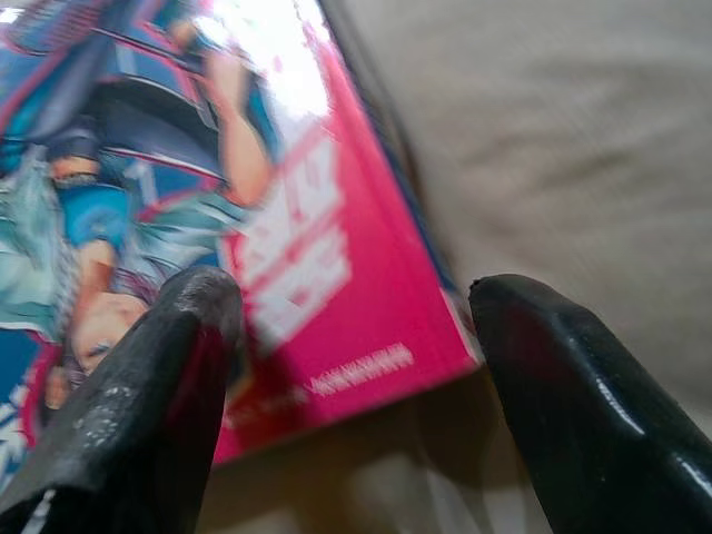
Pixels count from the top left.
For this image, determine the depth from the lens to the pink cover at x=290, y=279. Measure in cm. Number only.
11.0
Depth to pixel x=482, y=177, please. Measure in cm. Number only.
12.1
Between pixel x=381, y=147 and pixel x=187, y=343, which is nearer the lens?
pixel x=187, y=343
